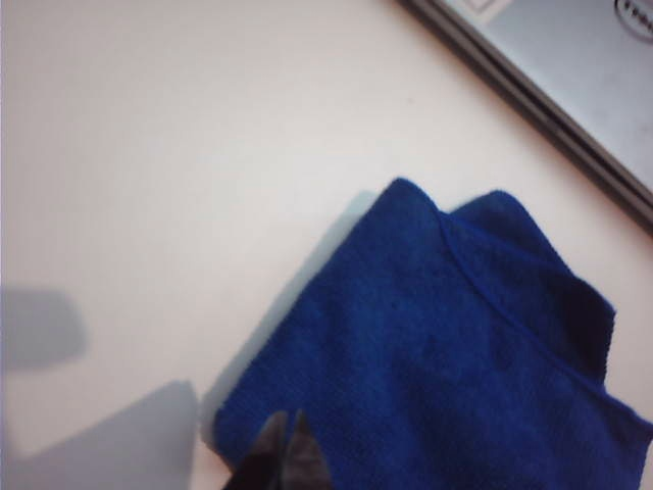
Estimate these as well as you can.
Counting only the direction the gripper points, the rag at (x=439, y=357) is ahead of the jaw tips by 0.073 m.
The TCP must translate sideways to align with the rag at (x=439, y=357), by 0.049 m to the right.
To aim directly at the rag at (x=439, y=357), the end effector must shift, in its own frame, down.
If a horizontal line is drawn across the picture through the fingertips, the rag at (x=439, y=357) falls above it.
